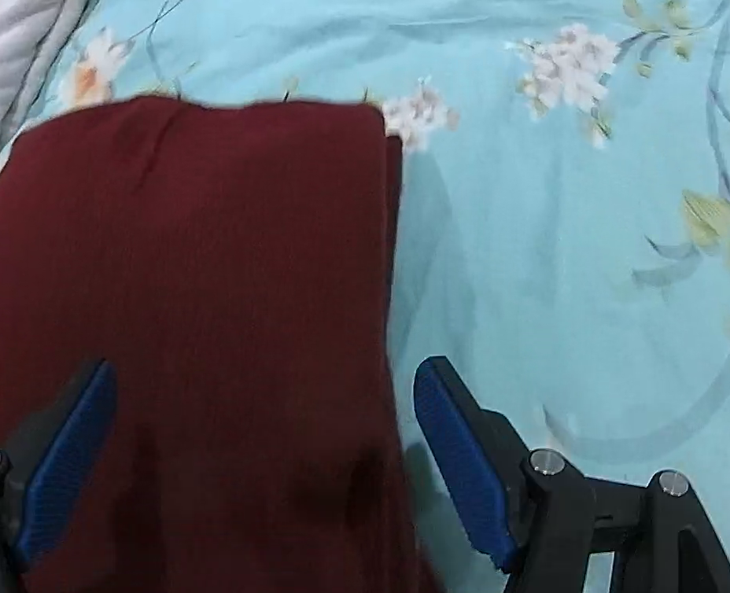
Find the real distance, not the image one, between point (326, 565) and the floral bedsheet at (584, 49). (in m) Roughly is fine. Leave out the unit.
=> 0.26
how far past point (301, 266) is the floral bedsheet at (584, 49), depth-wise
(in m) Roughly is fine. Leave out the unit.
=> 0.07
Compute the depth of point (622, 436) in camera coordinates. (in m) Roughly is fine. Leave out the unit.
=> 0.14
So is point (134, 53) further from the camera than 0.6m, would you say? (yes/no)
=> No.
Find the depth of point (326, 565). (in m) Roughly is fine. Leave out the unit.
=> 0.12
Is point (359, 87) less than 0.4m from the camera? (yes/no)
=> Yes.
